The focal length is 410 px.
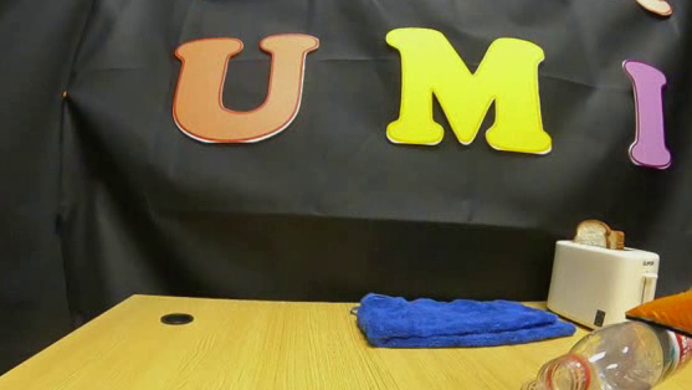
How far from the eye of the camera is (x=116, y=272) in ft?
2.394

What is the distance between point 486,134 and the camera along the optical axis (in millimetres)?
744

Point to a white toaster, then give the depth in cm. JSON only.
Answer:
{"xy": [603, 280], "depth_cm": 53.3}

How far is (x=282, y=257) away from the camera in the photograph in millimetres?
725

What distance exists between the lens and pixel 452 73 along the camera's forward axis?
752mm

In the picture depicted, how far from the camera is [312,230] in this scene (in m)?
0.725

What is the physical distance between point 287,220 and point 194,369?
1.283 feet

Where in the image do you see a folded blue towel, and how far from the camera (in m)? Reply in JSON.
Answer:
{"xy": [459, 321], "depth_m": 0.528}

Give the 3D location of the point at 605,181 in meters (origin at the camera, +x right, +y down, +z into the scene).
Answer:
(0.551, -0.060, 0.721)

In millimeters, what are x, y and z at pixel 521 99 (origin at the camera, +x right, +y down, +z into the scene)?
(356, -235, 745)

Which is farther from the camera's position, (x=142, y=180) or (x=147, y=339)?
(x=142, y=180)

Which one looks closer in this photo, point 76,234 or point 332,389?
point 332,389

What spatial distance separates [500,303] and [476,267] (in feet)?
0.376

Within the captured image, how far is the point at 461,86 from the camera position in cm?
74.8

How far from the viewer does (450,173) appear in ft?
2.417

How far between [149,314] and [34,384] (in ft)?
0.987

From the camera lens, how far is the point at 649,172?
717 millimetres

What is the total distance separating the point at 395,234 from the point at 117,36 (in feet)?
2.650

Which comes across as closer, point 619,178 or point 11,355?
point 11,355
